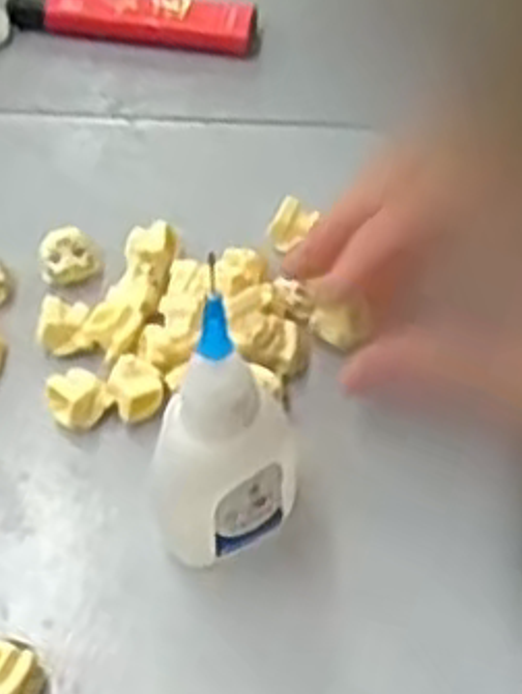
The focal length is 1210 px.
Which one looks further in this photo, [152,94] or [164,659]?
[152,94]

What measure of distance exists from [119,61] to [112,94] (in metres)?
0.015

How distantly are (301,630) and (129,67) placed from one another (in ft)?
0.673

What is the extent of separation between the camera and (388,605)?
0.951 feet

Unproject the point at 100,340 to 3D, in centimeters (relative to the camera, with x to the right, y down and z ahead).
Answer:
(-4.3, -0.1, 33.3)

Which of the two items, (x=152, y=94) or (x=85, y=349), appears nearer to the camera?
(x=85, y=349)

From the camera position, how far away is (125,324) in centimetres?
33.2

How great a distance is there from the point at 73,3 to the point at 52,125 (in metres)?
0.048

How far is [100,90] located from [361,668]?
0.698 feet

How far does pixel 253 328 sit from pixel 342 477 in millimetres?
46

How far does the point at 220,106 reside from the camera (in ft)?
1.309

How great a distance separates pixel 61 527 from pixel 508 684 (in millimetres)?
118

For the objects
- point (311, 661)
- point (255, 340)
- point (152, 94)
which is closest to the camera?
point (311, 661)

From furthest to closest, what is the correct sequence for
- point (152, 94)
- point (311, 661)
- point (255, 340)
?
point (152, 94) → point (255, 340) → point (311, 661)

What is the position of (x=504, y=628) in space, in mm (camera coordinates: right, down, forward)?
(59, 68, 286)

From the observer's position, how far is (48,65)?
0.410 metres

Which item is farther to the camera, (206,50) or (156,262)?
(206,50)

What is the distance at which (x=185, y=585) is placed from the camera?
0.300 meters

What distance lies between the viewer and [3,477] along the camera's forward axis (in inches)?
12.52

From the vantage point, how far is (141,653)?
11.48 inches

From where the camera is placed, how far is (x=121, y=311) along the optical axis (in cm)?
33.5

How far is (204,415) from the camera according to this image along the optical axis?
0.259 meters

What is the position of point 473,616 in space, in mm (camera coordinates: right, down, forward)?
(51, 65, 287)
